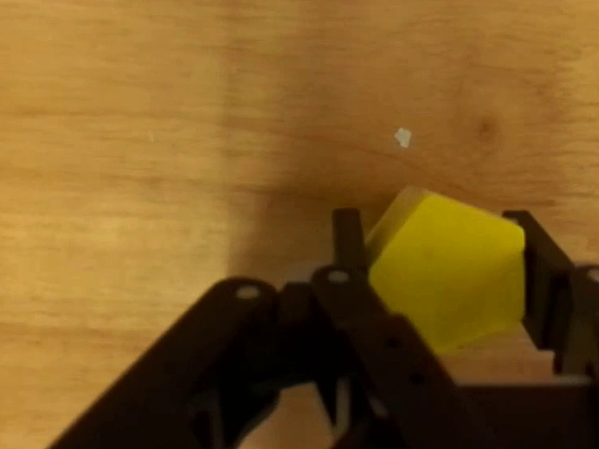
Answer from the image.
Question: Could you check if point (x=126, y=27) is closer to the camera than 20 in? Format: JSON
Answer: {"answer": true}

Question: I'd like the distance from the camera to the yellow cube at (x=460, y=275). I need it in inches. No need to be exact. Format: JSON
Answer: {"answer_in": 6}

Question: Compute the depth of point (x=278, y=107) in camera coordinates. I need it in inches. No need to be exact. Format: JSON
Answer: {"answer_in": 8}

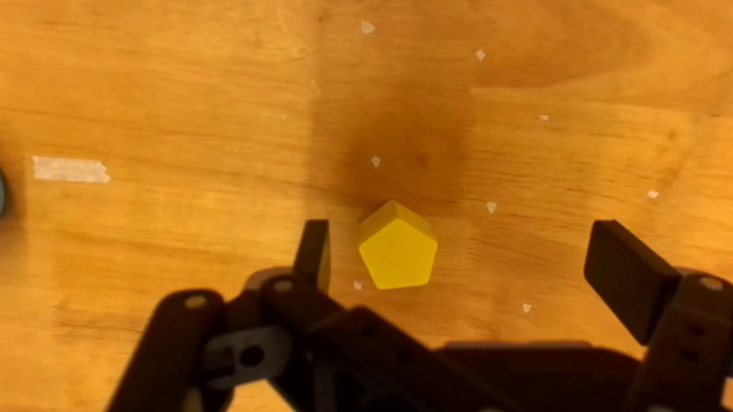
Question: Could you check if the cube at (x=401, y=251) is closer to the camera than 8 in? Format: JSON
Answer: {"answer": false}

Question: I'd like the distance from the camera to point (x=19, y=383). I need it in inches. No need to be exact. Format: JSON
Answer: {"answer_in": 13}

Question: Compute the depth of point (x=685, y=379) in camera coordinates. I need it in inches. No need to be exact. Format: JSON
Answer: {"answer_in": 3}

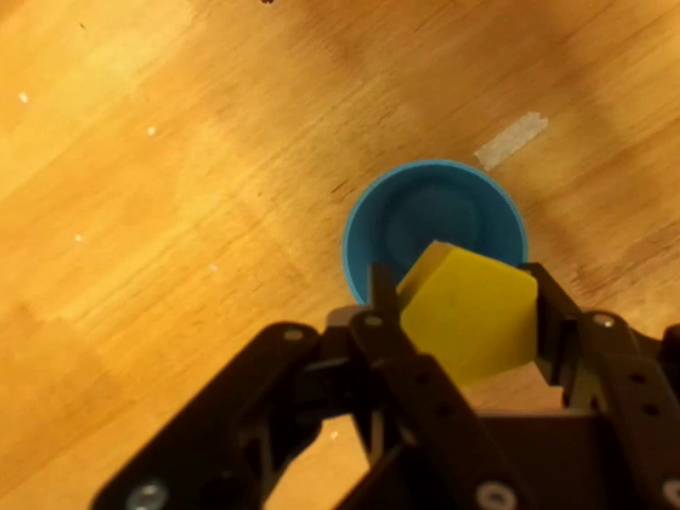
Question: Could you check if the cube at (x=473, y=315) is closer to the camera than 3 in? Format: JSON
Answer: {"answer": false}

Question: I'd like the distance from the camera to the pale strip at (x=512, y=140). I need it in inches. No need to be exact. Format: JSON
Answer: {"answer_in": 12}

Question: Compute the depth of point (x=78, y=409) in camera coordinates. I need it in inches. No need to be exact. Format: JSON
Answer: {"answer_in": 15}

